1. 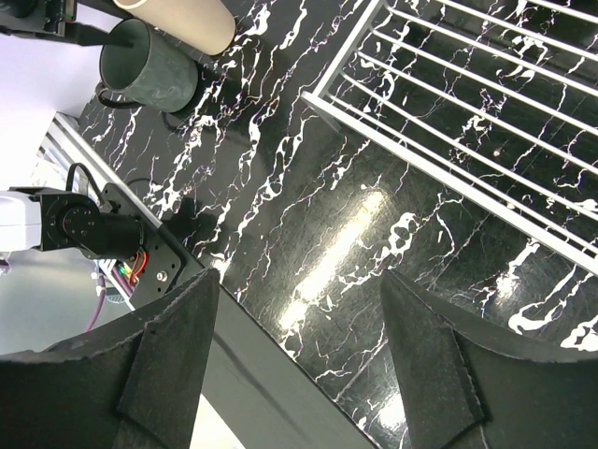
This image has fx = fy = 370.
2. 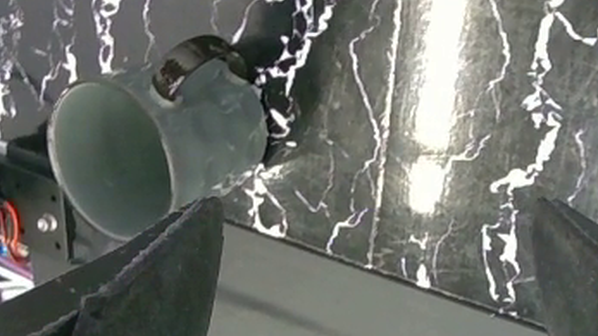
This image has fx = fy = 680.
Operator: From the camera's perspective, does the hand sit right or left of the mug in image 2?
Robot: right
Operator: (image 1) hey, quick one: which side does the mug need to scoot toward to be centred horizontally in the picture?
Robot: right
